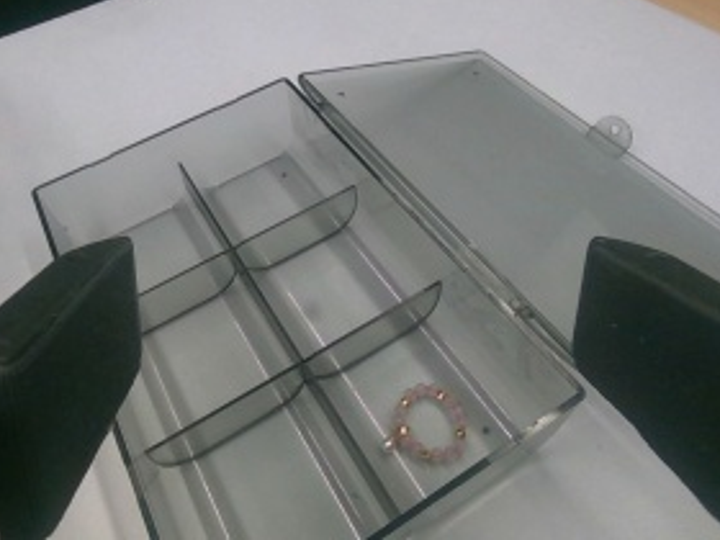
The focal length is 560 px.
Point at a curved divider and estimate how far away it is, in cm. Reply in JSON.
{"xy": [361, 343], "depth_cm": 20.8}
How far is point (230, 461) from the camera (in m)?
0.201
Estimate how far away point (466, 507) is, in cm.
18.5
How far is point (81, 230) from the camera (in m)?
0.261
